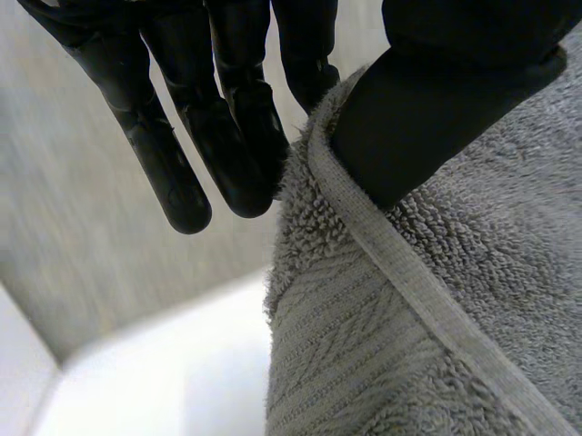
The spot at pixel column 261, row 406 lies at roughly 378 mm from the camera.
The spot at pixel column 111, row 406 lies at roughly 447 mm from the camera.
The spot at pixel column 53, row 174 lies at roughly 511 mm from the camera.
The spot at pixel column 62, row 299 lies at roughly 561 mm from the camera.
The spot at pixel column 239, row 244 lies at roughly 623 mm from the camera.
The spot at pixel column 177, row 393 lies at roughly 433 mm from the camera.
